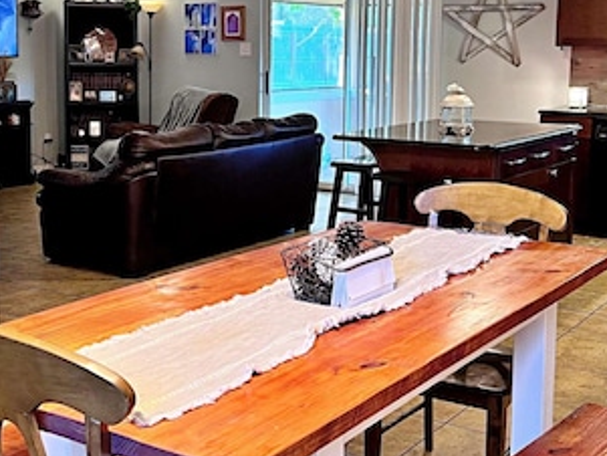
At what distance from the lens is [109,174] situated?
16.9 ft

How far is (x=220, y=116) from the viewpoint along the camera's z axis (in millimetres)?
8318

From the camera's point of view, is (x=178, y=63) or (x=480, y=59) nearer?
(x=480, y=59)

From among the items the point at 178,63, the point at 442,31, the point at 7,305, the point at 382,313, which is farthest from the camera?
the point at 178,63

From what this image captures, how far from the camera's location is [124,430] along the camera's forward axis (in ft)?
4.78

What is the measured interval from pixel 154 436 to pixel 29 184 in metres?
7.55

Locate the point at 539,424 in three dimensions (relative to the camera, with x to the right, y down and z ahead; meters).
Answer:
(0.64, 0.53, 2.67)

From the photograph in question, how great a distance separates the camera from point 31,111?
8.85 m

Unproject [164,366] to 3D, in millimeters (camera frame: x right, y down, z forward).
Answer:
(-259, 254, 1740)

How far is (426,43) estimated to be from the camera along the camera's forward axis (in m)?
7.90

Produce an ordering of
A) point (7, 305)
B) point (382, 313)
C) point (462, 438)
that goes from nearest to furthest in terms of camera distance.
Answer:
point (382, 313) < point (462, 438) < point (7, 305)

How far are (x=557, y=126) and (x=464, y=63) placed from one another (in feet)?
4.96

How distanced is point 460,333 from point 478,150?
2.86 metres

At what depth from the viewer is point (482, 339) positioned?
202 centimetres

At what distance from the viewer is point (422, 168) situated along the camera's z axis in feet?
16.4

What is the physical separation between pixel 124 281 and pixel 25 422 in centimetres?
382

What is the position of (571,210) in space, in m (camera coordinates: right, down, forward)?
(1.81, -0.13, 6.52)

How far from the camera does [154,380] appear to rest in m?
1.67

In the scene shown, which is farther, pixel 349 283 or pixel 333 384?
pixel 349 283

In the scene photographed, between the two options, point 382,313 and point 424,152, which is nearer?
point 382,313

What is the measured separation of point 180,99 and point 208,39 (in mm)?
773

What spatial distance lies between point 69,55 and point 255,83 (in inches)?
71.1

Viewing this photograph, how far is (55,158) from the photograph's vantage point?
30.6ft
